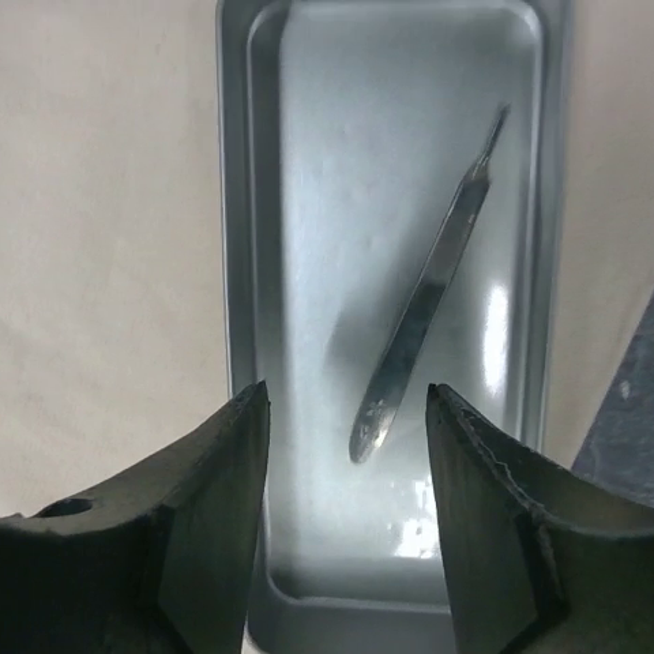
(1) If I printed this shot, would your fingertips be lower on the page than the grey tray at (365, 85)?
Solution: Yes.
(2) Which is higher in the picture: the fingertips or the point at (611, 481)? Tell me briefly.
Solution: The fingertips are higher in the picture.
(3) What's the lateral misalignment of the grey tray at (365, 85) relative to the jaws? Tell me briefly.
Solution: 0.5 cm right, approximately.
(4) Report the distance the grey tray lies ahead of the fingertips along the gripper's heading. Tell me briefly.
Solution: 8.4 cm in the pointing direction.
